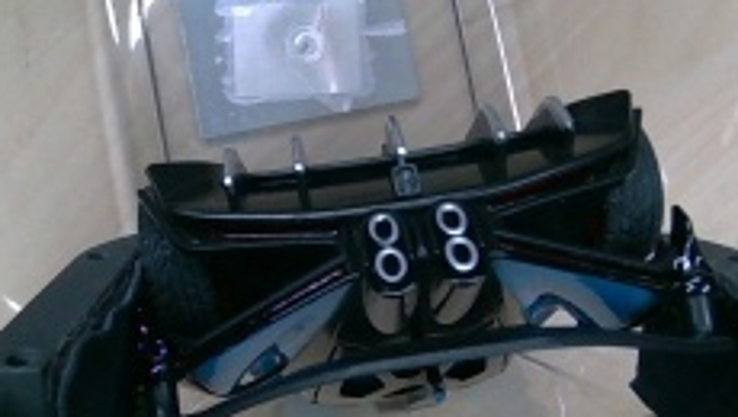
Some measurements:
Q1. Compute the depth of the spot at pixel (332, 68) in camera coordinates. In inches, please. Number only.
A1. 8.8

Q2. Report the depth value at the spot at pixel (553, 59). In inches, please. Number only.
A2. 9.1

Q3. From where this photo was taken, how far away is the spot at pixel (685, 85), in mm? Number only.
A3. 232

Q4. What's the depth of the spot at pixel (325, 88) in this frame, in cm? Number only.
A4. 22.2

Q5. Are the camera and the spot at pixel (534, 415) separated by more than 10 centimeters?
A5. yes

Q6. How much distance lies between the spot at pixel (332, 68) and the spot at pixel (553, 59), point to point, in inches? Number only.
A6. 2.8

